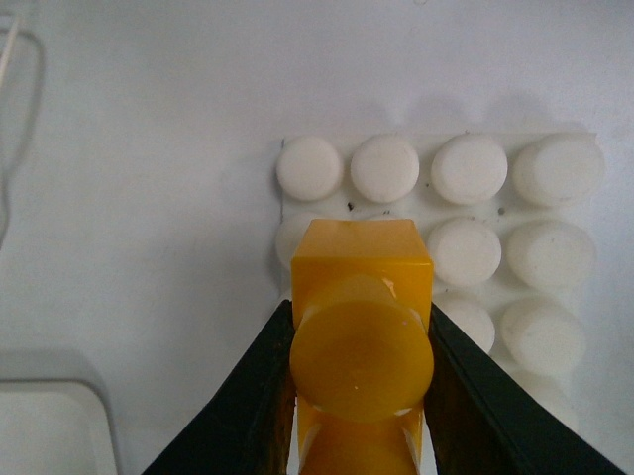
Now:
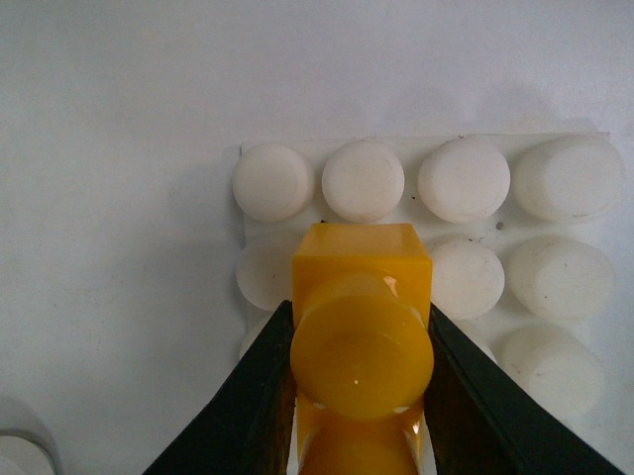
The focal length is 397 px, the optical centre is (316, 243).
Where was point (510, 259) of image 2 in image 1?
[506, 236]
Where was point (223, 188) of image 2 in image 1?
[266, 174]
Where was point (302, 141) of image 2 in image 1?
[335, 135]
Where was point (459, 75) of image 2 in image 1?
[469, 83]
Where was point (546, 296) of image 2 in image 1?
[536, 267]
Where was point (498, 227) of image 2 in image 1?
[499, 212]
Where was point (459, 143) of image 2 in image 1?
[465, 138]
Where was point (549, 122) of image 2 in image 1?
[545, 123]
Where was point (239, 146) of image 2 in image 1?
[281, 139]
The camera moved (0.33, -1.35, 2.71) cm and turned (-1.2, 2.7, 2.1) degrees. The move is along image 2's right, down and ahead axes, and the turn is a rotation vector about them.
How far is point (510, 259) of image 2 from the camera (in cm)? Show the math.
Same point in image 1: (506, 236)
Lens distortion: small
With the camera's turn undone = (506, 236) rotated by (1.2, -2.7, -2.1) degrees = (483, 221)
Disparity in y = 221 - 259 = -38 px
Pixels from centre = 221 - 243 = -22 px
Depth = (focal length × move down - pixels from centre × move ahead) / disparity = (397 × (-1.35) - (-22) × 2.71) / (-38) = (-535.95 - (-59.62)) / (-38) = -476.33 / (-38) = 12.5 cm
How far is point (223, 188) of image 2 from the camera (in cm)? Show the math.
Same point in image 1: (266, 174)
Lens distortion: small
With the camera's turn undone = (266, 174) rotated by (1.2, -2.7, -2.1) degrees = (244, 167)
Disparity in x = 244 - 223 = 21 px
Pixels from centre = 244 - 316 = -72 px
Depth = (focal length × move right - pixels from centre × move ahead) / disparity = (397 × 0.33 - (-72) × 2.71) / 21 = (131.01 - (-195.12)) / 21 = 326.13 / 21 = 15.5 cm
